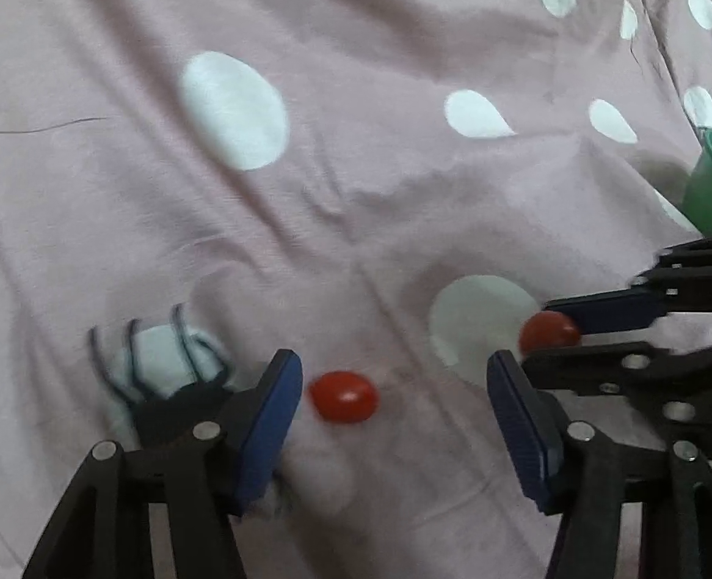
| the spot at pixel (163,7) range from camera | 14.1 centimeters. |
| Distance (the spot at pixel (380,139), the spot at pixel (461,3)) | 13.6 centimeters. |
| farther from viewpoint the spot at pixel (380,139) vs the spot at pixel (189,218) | The spot at pixel (380,139). |
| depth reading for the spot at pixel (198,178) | 16.8 centimeters. |
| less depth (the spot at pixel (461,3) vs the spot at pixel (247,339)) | The spot at pixel (247,339). |
